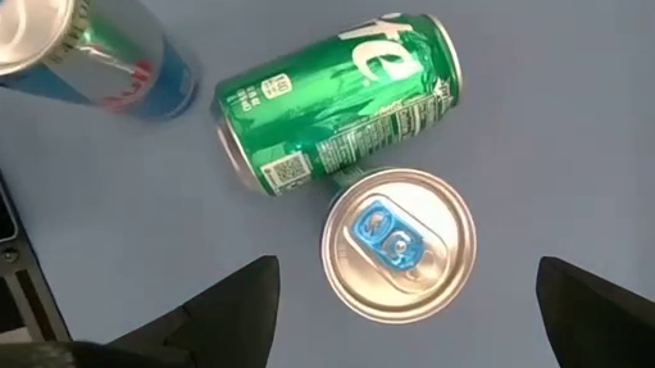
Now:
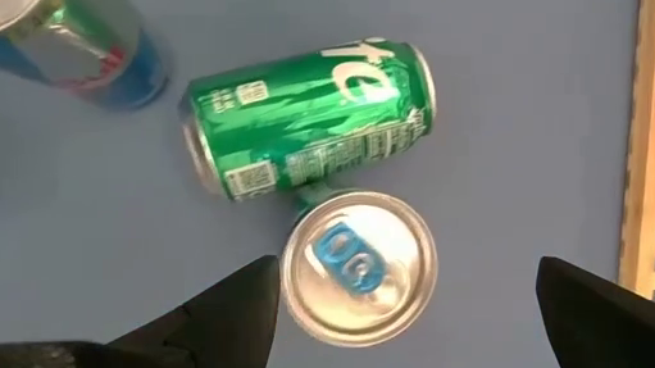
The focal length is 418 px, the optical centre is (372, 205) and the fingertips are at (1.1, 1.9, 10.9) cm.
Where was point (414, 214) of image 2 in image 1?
[447, 187]
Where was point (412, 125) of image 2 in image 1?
[438, 97]
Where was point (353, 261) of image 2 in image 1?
[391, 239]
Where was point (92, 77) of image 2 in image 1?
[127, 92]
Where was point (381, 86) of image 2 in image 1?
[403, 62]
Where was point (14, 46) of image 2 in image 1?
[52, 72]
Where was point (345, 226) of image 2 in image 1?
[379, 205]
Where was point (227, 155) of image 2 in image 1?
[260, 151]
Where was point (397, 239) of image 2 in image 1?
[434, 213]
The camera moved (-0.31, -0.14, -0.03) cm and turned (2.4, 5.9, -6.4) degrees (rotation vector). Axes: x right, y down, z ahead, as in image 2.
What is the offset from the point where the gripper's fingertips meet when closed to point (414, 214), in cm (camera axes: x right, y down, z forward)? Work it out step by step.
In image 1: (447, 187)
Lens distortion: small
With the camera's turn undone = (447, 187) rotated by (-2.4, -5.9, 6.4) degrees = (404, 211)
Disparity in x = 404 - 414 = -10 px
Pixels from centre = 404 - 372 = 32 px
Depth = (focal length * move right - pixels from centre * move ahead) / disparity = (418 * (-0.31) - 32 * (-0.03)) / (-10) = (-129.58 - (-0.96)) / (-10) = -128.62 / (-10) = 12.9 cm
Right of the camera = (x - centre x) * depth / focal length = (414 - 372) * 12.9 / 418 = 1.3 cm
Down from the camera = (y - centre y) * depth / focal length = (214 - 205) * 12.9 / 418 = 0.3 cm
From the fingertips = (right, down, depth) - fingertips = (1.3, 0.3, 12.9) - (1.1, 1.9, 10.9) = (0.2, -1.6, 2.0) cm
Would closing now pinch that exact spot? no
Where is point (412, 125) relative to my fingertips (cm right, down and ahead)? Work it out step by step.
In image 1: (438, 97)
Lens distortion: small
With the camera's turn undone = (438, 97) rotated by (-2.4, -5.9, 6.4) degrees = (404, 122)
Disparity in x = 404 - 412 = -8 px, too small to triangulate
Depth by eye ≈ 20.7 cm
Right of the camera = (x - centre x) * depth / focal length = (412 - 372) * 20.7 / 418 = 2.0 cm
Down from the camera = (y - centre y) * depth / focal length = (125 - 205) * 20.7 / 418 = -4.0 cm
From the fingertips = (right, down, depth) - fingertips = (2.0, -4.0, 20.7) - (1.1, 1.9, 10.9) = (0.9, -5.9, 9.8) cm
Would closing now pinch that exact spot? no
